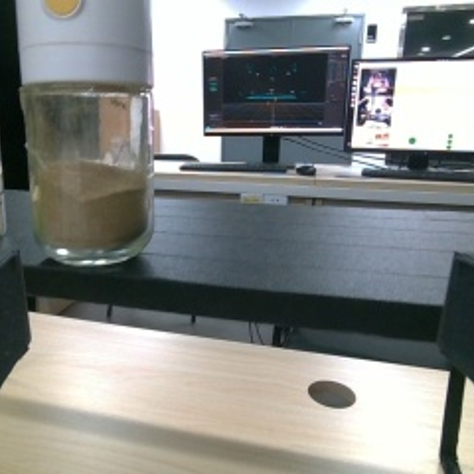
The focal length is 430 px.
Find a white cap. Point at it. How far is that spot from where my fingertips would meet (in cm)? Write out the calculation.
Where the fingertips would meet: at (226, 260), depth ≈ 11.2 cm
White cap: at (83, 36), depth ≈ 16.8 cm
Ahead = object depth - fingertip depth = 16.8 - 11.2 = 5.6 cm
Right of the fingertips ≈ -5.1 cm
Down from the fingertips ≈ -8.5 cm
Straight-line distance = sqrt(ahead^2 + right^2 + down^2) = sqrt(5.6^2 + (-5.1)^2 + (-8.5)^2) = 11.4 cm
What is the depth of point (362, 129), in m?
1.658
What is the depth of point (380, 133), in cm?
164.2
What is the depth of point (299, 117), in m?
1.777
